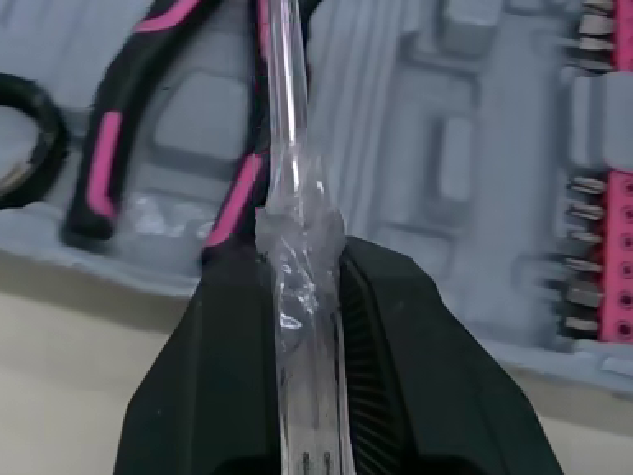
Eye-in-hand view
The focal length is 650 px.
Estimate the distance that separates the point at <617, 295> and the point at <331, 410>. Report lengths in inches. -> A straight line from the point at <617, 295> to the point at <331, 410> would be 4.0 inches long.
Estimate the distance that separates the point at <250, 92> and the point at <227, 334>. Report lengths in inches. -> A straight line from the point at <250, 92> to the point at <227, 334> would be 4.7 inches long.
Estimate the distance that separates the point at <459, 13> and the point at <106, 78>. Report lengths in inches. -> A straight line from the point at <459, 13> to the point at <106, 78> would be 4.0 inches long.
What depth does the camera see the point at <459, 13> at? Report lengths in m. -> The distance between the lens and the point at <459, 13> is 0.185 metres.
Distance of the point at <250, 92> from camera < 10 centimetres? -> no
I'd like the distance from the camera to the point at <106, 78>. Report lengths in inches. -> The point at <106, 78> sits 6.6 inches from the camera.
